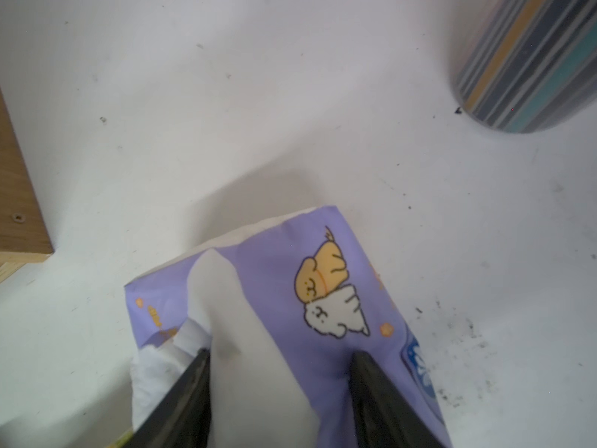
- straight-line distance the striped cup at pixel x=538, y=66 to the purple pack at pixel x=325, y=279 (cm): 11.8
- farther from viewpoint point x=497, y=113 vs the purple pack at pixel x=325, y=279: point x=497, y=113
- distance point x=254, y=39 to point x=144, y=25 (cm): 9.2
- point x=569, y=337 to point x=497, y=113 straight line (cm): 10.6
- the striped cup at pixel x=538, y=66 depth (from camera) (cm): 11.0
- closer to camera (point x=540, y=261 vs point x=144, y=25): point x=540, y=261
